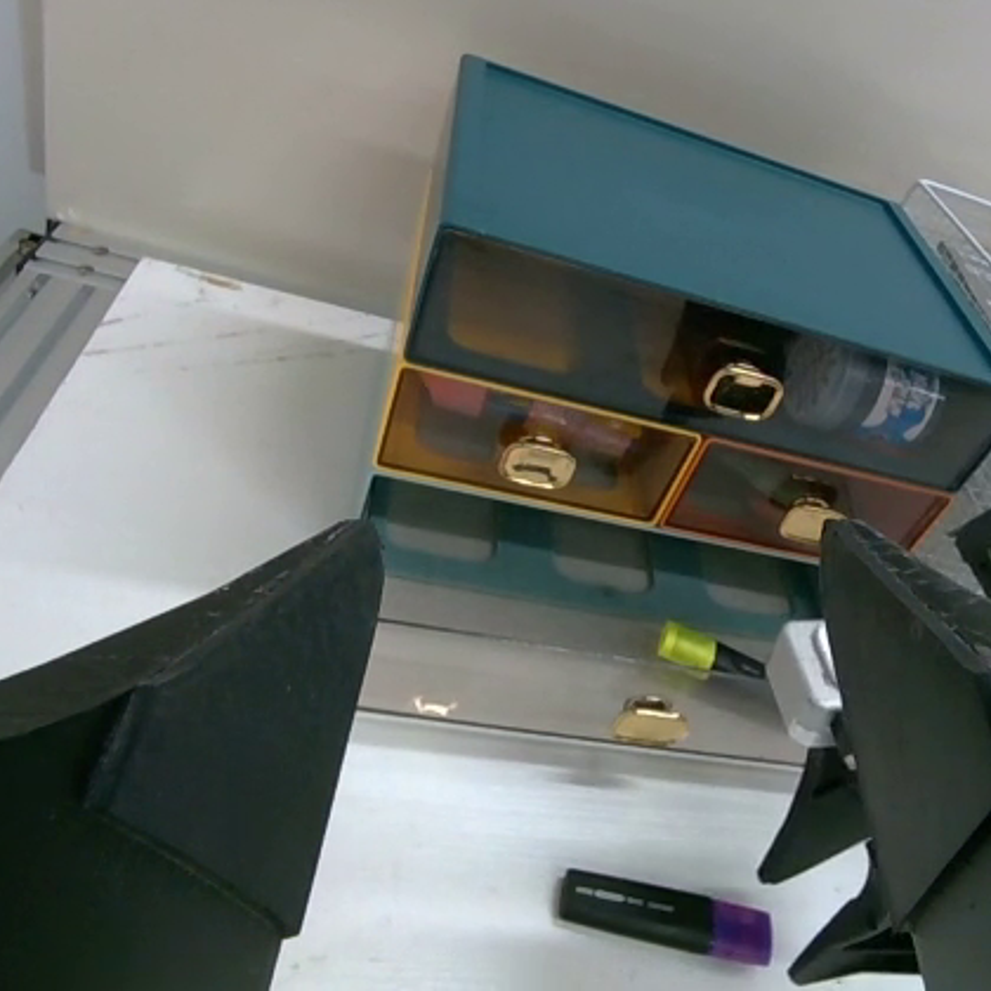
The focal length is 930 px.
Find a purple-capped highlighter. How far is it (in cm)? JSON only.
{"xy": [687, 921], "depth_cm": 43.4}
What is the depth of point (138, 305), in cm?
64.3
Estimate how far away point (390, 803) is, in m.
0.438
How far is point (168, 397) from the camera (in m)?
0.586
